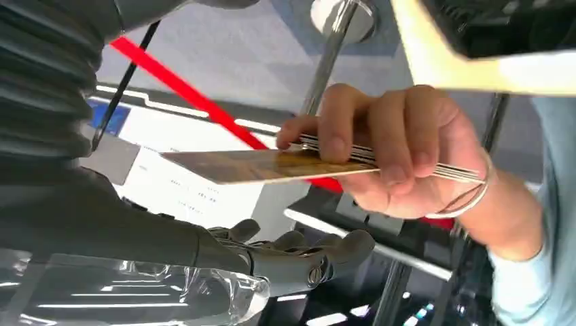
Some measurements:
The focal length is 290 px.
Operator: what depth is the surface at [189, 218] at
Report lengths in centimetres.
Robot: ~341.5 centimetres
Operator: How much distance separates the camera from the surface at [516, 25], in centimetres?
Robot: ~27.6 centimetres
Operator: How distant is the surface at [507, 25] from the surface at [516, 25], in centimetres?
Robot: ~0.8 centimetres
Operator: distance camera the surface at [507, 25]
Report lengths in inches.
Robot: ~10.9 inches
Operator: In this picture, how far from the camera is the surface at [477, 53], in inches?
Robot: ~13.5 inches
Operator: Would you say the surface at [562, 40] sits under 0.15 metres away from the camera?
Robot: No
